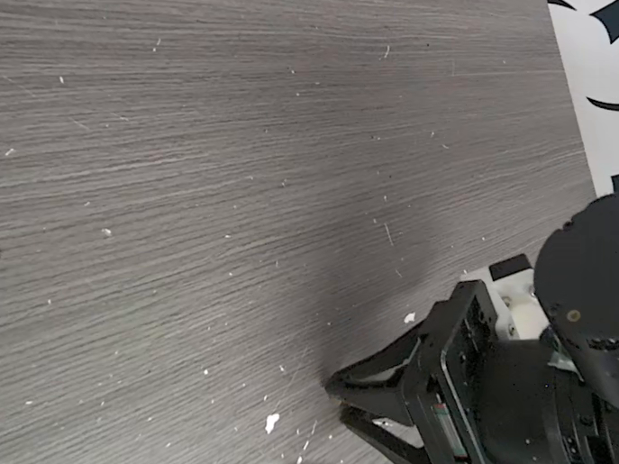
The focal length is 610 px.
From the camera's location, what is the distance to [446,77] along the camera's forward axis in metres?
0.517

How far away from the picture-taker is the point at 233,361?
326 mm

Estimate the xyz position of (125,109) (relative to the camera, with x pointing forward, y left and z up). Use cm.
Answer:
(30.6, 9.3, 5.9)

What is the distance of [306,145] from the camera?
39.0 centimetres

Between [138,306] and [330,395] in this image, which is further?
[330,395]

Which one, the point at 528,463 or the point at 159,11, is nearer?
the point at 528,463

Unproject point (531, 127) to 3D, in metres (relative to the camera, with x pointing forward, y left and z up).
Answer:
(0.606, -0.225, 0.100)

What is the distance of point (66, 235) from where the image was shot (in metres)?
0.276

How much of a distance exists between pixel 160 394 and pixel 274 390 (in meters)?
0.070

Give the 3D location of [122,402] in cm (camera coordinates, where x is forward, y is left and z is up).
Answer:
(28.3, 8.6, -7.2)

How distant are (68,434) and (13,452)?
0.022m

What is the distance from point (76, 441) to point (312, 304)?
0.153 metres

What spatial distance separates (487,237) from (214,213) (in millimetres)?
277

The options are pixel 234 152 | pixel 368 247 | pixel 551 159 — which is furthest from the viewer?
pixel 551 159

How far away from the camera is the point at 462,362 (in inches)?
11.36

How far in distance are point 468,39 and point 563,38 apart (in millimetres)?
266

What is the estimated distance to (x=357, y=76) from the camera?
0.435 m

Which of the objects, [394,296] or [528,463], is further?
[394,296]

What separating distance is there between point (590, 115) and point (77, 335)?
67.3cm

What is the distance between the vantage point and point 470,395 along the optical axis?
28.9 cm

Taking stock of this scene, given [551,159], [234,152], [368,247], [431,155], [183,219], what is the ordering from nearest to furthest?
[183,219] → [234,152] → [368,247] → [431,155] → [551,159]

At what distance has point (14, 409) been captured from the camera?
25.2 cm

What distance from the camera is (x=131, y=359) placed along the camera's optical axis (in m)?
0.288
